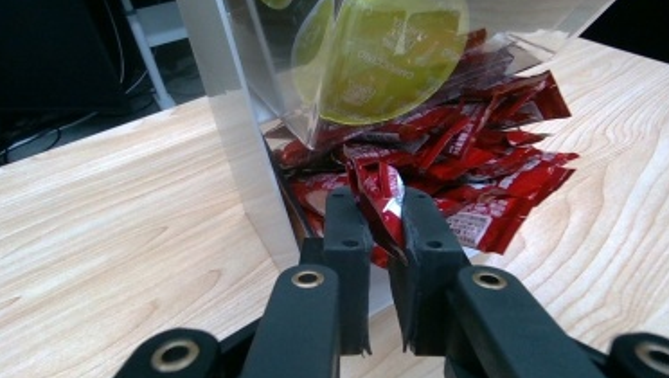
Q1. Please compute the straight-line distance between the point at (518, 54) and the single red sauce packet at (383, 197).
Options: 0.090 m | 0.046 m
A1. 0.090 m

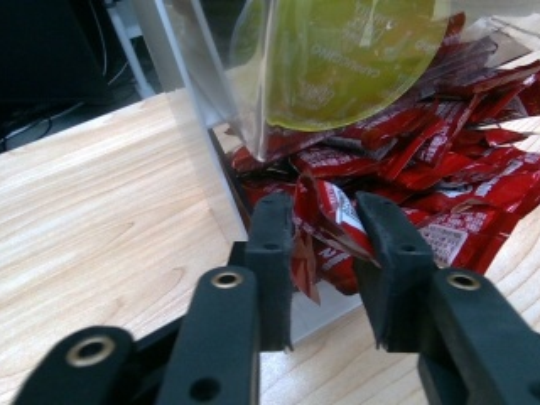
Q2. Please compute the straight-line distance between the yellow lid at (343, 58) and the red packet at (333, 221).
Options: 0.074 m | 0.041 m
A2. 0.041 m

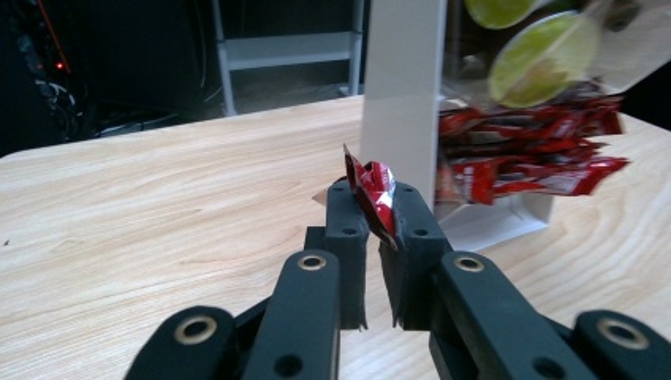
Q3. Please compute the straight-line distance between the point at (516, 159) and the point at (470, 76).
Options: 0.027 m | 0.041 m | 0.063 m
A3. 0.063 m

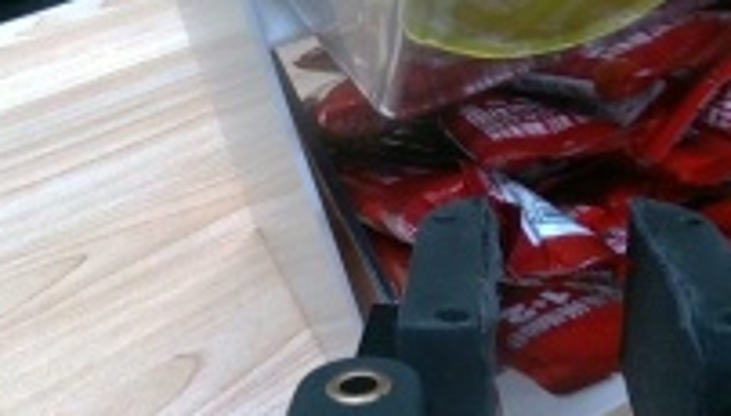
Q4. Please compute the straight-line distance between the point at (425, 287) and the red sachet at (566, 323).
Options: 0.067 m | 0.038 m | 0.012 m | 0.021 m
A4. 0.038 m

